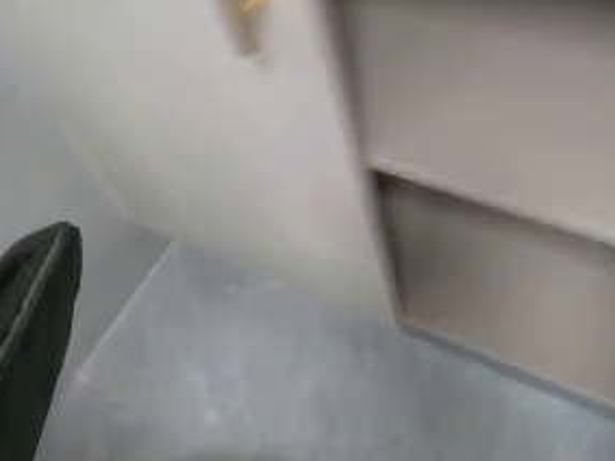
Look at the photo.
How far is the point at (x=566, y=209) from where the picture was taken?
516 mm or so.

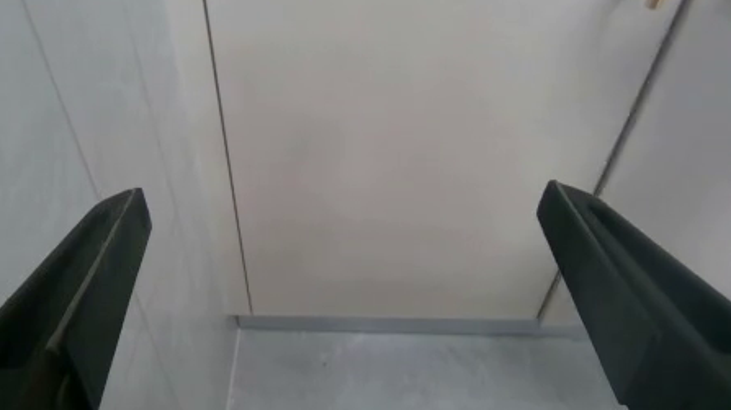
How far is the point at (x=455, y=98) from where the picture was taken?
520 mm or so.

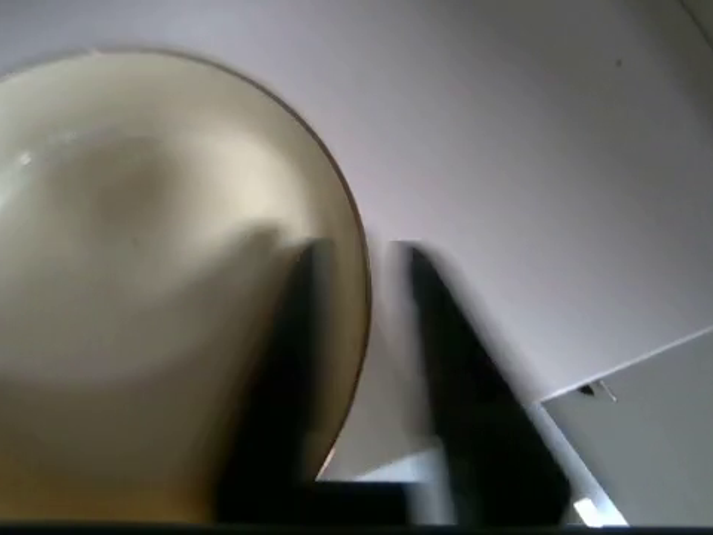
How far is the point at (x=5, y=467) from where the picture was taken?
129 mm or so.

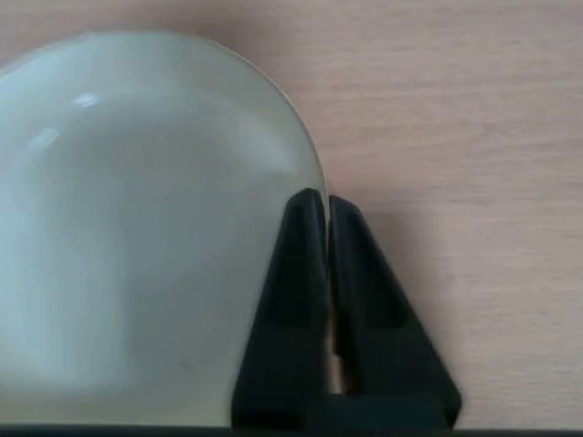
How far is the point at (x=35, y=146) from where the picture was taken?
151 mm or so.

